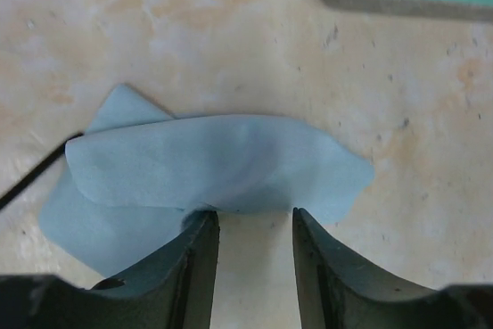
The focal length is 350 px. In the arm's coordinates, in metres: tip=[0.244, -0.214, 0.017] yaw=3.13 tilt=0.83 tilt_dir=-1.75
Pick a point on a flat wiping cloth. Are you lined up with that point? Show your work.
Flat wiping cloth: at (214, 168)
Going straight down, the gripper lands at: (253, 215)
Gap right in the picture ≈ -0.017 m
Gap up in the picture ≈ 0.022 m
Picture right, in the arm's axes = (cos(yaw), sin(yaw)) = (cos(3.13), sin(3.13)) = (-1.000, 0.012)
Picture up, in the arm's axes = (-sin(yaw), cos(yaw)) = (-0.012, -1.000)
Move = gap right × picture right + gap up × picture up = -0.017 × (-1.000, 0.012) + 0.022 × (-0.012, -1.000) = (0.017, -0.022) m
Target = tip + move = (0.244, -0.214) + (0.017, -0.022) = (0.261, -0.236) m
Distance to move = √(0.017² + (-0.022)²) = 0.028 m
Lined up (within 0.02 m)? 0.028 ≥ 0.02, so no
